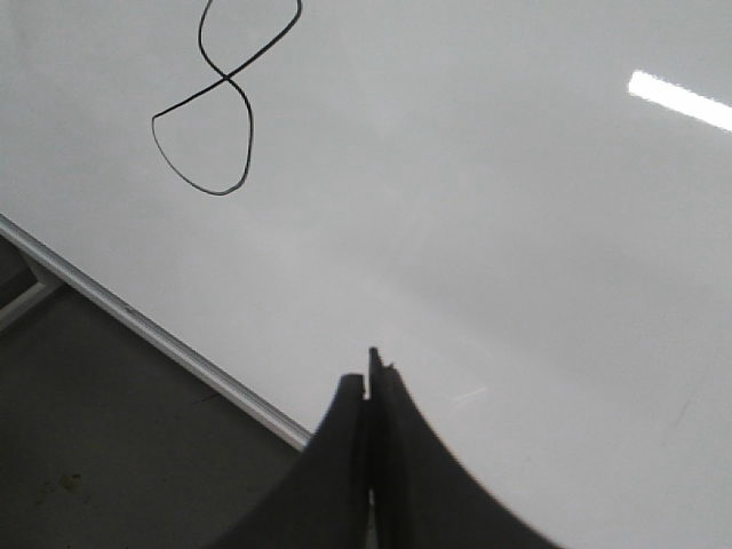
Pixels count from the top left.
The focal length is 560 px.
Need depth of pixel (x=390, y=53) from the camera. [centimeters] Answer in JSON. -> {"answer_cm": 31.7}
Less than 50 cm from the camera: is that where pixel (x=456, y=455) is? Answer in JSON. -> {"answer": true}
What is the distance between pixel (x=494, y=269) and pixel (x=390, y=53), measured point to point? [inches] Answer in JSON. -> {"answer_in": 5.3}
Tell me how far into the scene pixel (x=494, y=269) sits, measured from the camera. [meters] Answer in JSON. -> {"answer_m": 0.308}
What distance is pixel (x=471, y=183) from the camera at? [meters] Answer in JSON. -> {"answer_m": 0.306}
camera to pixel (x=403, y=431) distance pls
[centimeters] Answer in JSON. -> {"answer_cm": 8.7}
